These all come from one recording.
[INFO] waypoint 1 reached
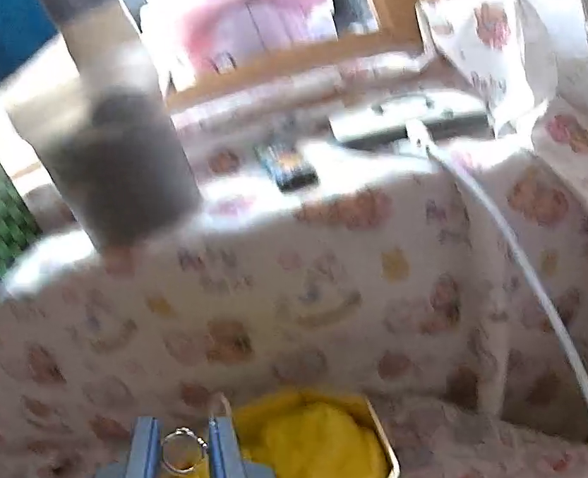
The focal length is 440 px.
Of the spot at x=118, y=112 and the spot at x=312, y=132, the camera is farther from the spot at x=312, y=132.
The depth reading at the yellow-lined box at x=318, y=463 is 0.209 meters.
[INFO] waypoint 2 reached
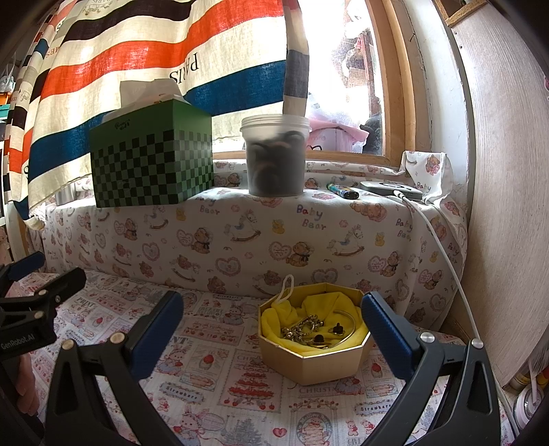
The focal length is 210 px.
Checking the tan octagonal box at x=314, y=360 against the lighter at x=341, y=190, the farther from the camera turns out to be the lighter.
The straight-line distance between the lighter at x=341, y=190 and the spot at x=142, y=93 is 0.349 meters.
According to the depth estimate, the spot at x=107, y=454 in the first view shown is 0.272 meters from the camera.
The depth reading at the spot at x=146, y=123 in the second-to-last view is 0.223 meters.
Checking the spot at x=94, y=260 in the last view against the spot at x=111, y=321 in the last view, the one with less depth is the spot at x=111, y=321 in the last view.
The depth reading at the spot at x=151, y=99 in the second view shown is 0.208 meters.
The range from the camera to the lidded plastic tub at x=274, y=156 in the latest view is 0.248 meters.
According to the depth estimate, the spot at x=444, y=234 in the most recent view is 0.226 meters from the camera.
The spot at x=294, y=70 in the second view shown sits 0.203 meters from the camera.
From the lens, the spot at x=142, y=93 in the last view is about 0.239 meters away.
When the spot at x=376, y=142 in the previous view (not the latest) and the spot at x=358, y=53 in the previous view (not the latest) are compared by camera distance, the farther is the spot at x=358, y=53 in the previous view (not the latest).
